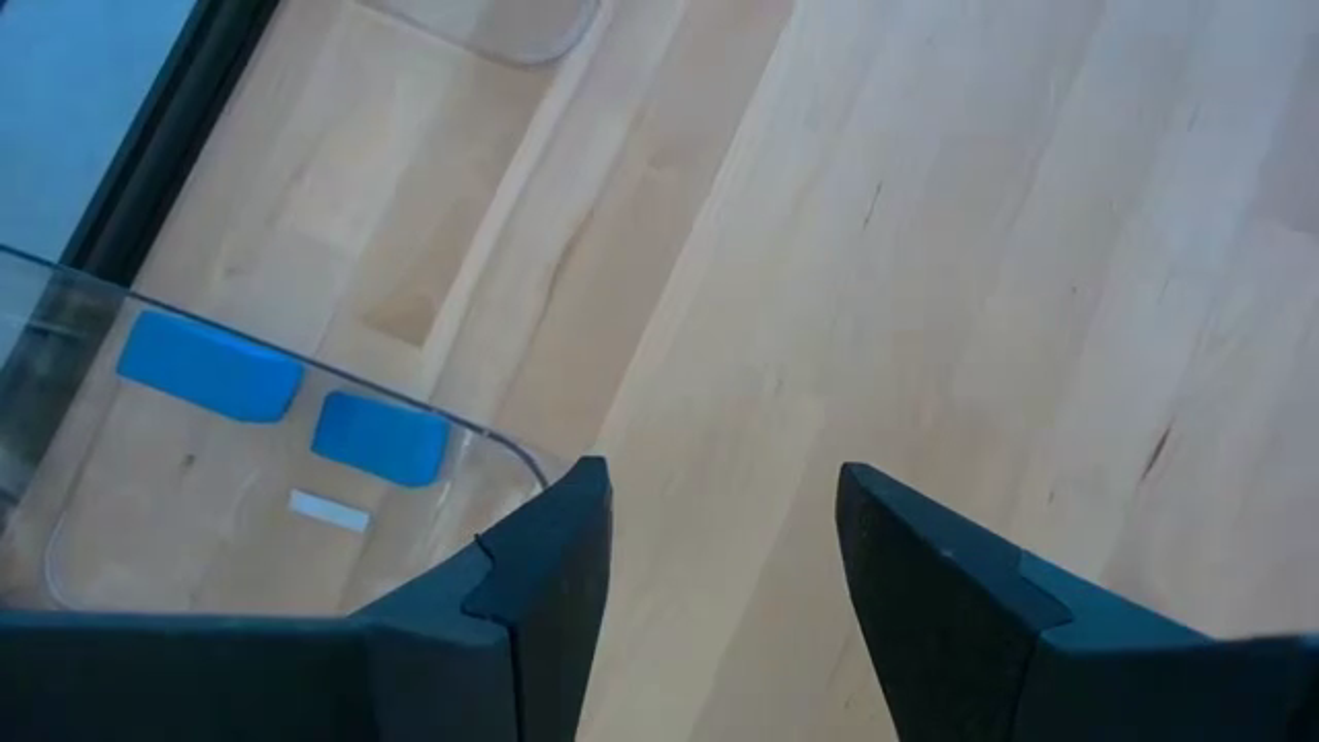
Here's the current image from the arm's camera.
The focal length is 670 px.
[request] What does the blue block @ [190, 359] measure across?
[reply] 3.5 cm
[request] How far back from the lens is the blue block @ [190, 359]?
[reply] 29.3 cm
